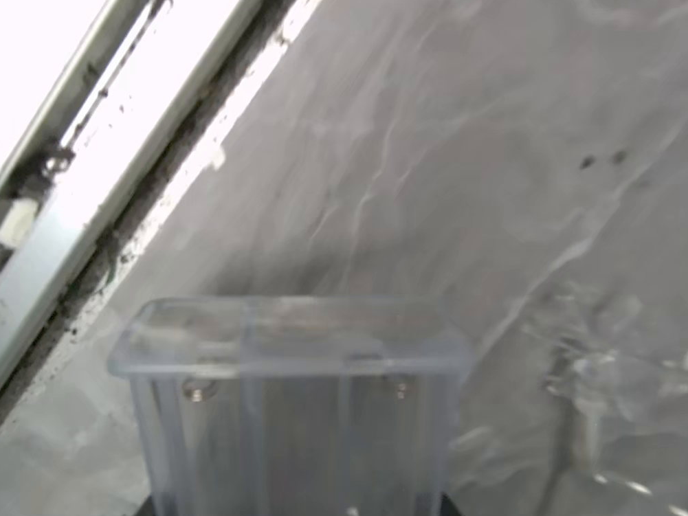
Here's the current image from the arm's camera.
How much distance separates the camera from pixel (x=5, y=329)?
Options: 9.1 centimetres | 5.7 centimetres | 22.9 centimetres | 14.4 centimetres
9.1 centimetres
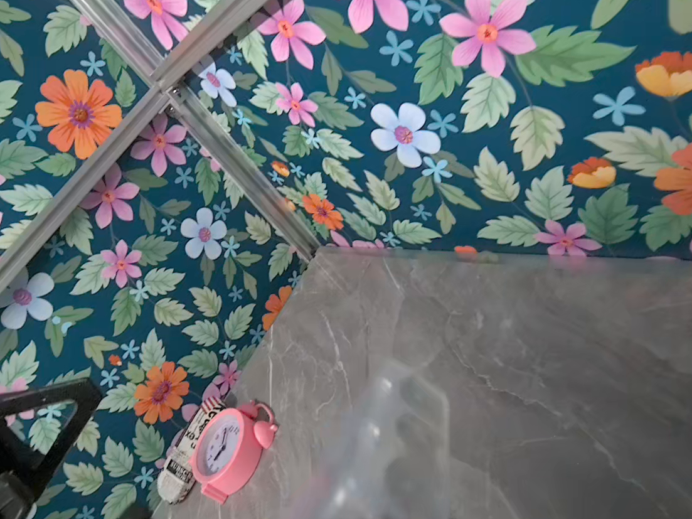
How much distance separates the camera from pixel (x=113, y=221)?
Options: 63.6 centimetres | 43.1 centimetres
63.6 centimetres
